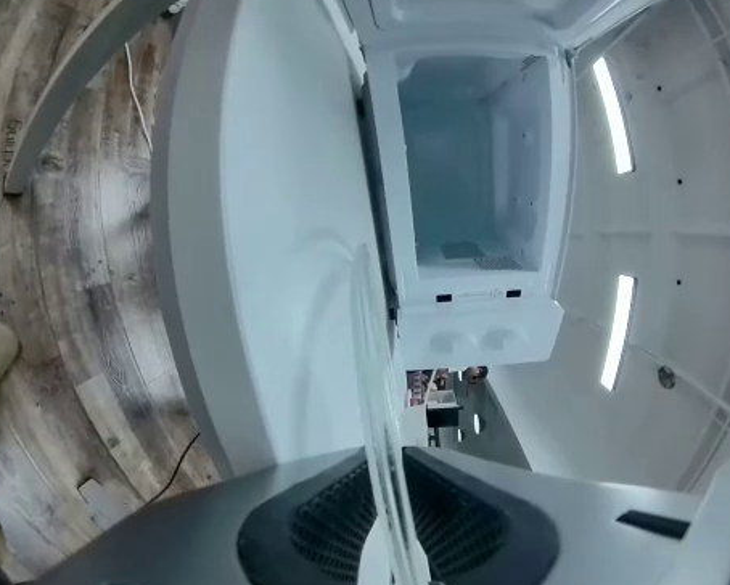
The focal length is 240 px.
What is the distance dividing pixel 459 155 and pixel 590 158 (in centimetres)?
402.0

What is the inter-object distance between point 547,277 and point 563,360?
4.22 metres

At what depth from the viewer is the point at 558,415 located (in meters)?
2.40

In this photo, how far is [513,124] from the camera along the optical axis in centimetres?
32.8

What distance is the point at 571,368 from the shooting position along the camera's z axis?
2.85 m

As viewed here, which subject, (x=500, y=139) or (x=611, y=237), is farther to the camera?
(x=611, y=237)

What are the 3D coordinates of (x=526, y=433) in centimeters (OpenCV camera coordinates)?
(207.6, 179.3, 238.7)

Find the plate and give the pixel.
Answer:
[375,380]

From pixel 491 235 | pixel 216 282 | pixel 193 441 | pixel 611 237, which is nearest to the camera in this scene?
pixel 216 282

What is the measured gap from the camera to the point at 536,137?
259 mm

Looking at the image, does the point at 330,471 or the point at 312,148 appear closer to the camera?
the point at 330,471

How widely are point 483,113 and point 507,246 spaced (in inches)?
10.90

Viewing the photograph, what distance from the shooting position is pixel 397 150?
25.5cm

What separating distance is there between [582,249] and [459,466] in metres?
4.49

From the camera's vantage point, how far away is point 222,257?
63mm

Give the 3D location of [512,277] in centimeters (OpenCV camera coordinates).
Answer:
(19.8, -2.5, 29.4)

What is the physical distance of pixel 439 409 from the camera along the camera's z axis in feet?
7.59

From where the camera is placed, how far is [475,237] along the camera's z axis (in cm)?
47.1
